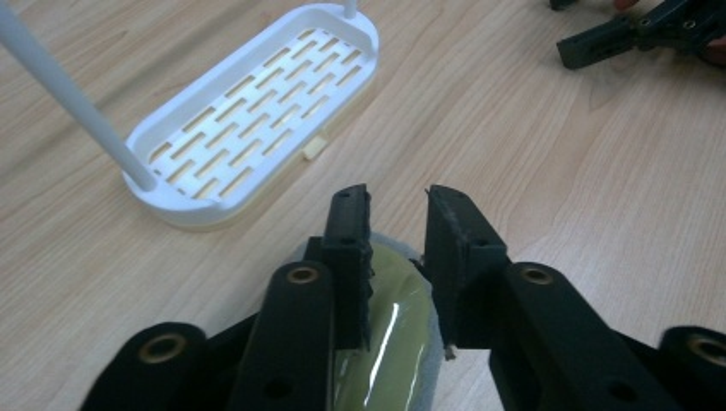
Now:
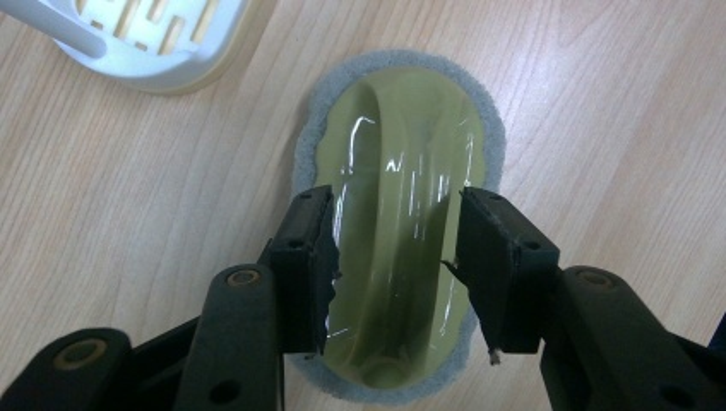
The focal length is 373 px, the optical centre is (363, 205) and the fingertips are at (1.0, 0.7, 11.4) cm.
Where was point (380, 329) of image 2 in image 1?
out of view
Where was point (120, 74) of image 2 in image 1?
[157, 205]
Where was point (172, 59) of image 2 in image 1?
[200, 203]
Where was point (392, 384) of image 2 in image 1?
out of view
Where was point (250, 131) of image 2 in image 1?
[240, 271]
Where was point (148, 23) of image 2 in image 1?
[193, 178]
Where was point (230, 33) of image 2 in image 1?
[249, 195]
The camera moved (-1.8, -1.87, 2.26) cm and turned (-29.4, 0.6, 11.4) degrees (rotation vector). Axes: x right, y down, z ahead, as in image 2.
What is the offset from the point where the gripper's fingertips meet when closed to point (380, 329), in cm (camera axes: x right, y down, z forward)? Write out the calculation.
Match in image 1: out of view, so can't triangulate
Depth ≈ 12.0 cm
Right of the camera = (x − centre x) × depth / focal length = (380 − 363) × 12.0 / 373 = 0.5 cm
Down from the camera = (y − centre y) × depth / focal length = (329 − 205) × 12.0 / 373 = 4.0 cm
From the fingertips = (right, down, depth) − fingertips = (0.5, 4.0, 12.0) − (1.0, 0.7, 11.4) = (-0.5, 3.3, 0.6) cm
If I closed now, would that point be between the fingertips? no
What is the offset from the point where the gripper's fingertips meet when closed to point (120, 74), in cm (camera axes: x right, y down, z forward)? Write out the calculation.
Match in image 1: (157, 205)
Lens distortion: small
Corrected for the turn = (157, 205) rotated by (29.4, -0.6, -11.4) degrees = (112, 46)
Parallax in y = 46 − 74 = -28 px
Pixels from centre = 46 − 205 = -159 px
Depth = (focal length × move down − pixels from centre × move ahead) / parallax = (373 × (-1.87) − (-159) × 2.26) / (-28) = (-697.51 − (-359.34)) / (-28) = -338.17 / (-28) = 12.1 cm
Right of the camera = (x − centre x) × depth / focal length = (120 − 363) × 12.1 / 373 = -7.9 cm
Down from the camera = (y − centre y) × depth / focal length = (74 − 205) × 12.1 / 373 = -4.2 cm
From the fingertips = (right, down, depth) − fingertips = (-7.9, -4.2, 12.1) − (1.0, 0.7, 11.4) = (-8.9, -4.9, 0.7) cm
If I closed now, would that point be between the fingertips? no
